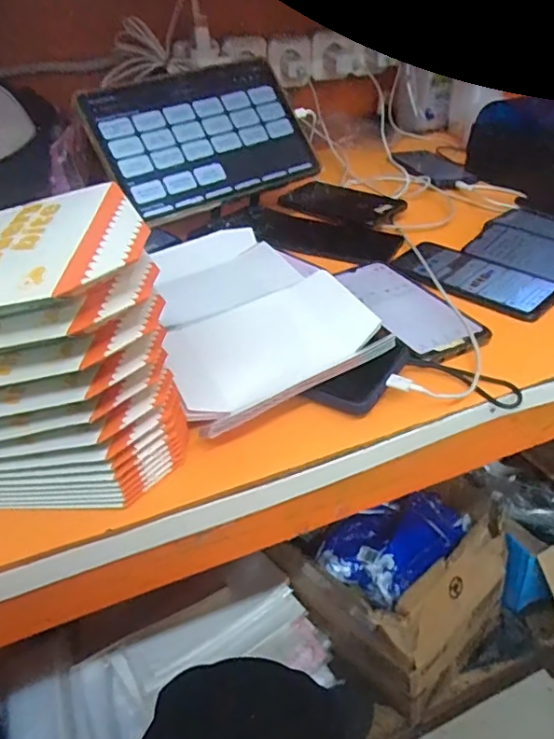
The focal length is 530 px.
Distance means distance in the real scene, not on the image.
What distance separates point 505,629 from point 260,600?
41.4cm

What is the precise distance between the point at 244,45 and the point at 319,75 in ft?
0.469

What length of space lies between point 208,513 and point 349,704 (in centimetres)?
63.6

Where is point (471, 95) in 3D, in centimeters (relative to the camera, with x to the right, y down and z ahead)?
(33.1, -46.6, 90.7)

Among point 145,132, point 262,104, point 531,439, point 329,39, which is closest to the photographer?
point 531,439

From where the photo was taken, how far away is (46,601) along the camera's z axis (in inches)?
13.74

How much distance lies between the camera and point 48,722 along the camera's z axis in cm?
76.1

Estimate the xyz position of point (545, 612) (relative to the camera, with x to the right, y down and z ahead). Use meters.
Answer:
(0.455, 0.412, 0.904)

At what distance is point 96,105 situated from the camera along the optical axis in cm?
59.6

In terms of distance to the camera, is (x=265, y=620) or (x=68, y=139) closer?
(x=68, y=139)

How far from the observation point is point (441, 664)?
804 mm

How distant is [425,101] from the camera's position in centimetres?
95.3

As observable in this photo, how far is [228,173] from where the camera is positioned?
0.629m

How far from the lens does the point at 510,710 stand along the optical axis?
3.052 ft

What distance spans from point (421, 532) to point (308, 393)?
21.46 inches

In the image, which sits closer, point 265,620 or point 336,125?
point 265,620

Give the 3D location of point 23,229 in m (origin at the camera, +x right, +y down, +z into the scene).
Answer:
(-0.142, -0.079, 0.299)

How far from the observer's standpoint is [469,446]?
1.460ft

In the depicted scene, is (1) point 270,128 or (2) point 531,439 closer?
(2) point 531,439

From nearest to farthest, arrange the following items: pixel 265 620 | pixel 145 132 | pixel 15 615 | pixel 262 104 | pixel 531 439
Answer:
pixel 15 615 → pixel 531 439 → pixel 145 132 → pixel 262 104 → pixel 265 620

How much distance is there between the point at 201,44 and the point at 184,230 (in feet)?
1.189

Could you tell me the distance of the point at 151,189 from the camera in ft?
1.947

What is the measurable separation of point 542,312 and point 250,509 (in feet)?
1.091
